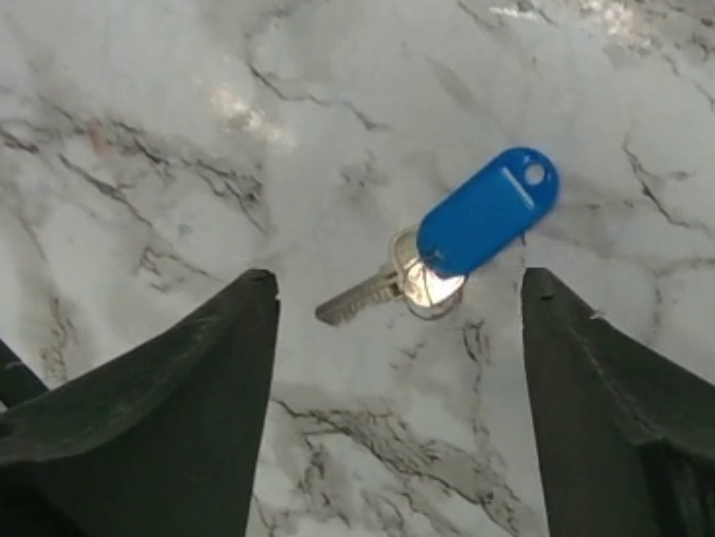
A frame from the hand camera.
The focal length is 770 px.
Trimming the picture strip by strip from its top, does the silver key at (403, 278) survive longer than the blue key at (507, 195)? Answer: Yes
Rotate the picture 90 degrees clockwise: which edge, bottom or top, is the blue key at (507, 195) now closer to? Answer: Bottom
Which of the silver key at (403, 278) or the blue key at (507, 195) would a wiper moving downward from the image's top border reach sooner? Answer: The blue key
